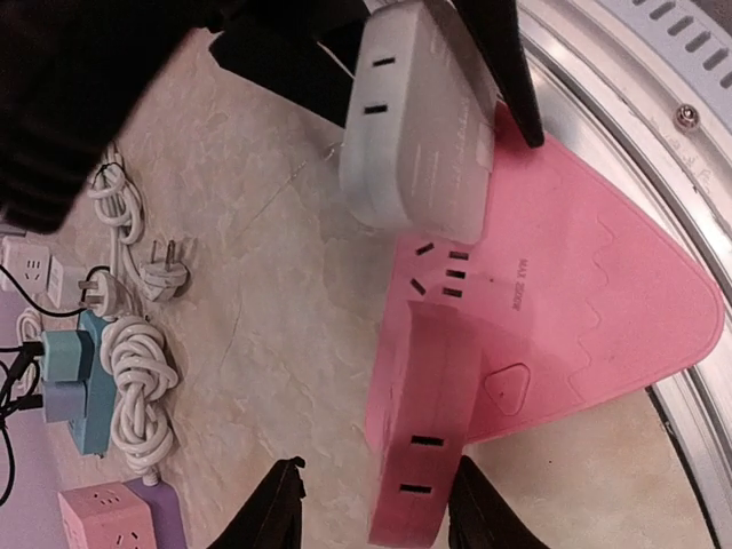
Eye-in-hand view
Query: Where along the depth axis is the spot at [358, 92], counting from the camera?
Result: 9.0 cm
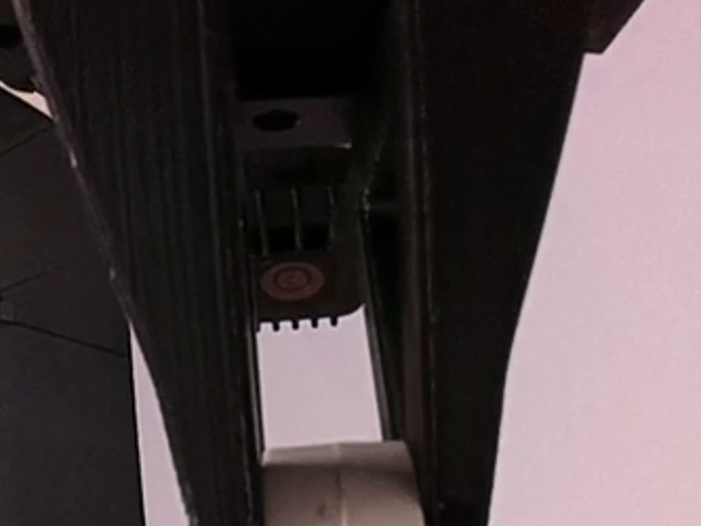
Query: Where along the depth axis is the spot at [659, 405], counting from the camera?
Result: 60.2 cm
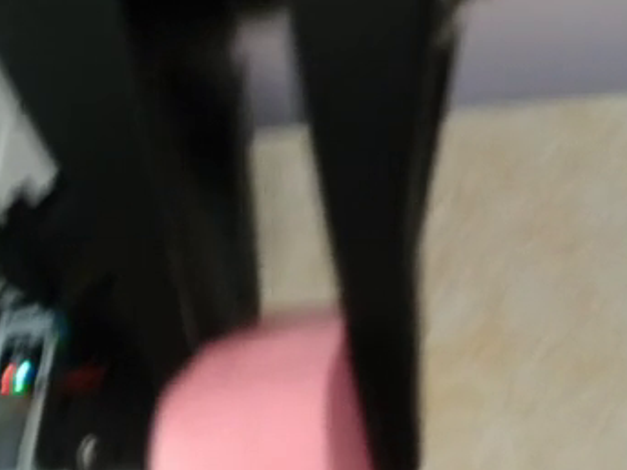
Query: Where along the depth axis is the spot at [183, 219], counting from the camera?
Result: 10.6 cm
